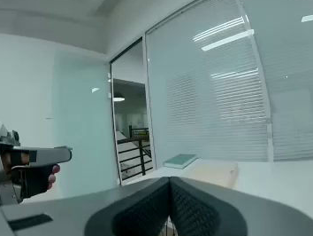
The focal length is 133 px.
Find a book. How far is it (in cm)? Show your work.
Location: (180, 162)
Edge pixels: (165, 161), (194, 161)
Span in the image = 194 - 165 = 29 px
Physical span ≈ 21.7 cm
Distance from the camera = focal length · physical span / span in the image = 133 · 21.7 / 29 = 99.5 cm
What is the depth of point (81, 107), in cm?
174.4
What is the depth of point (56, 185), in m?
1.306
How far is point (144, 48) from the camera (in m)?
1.538
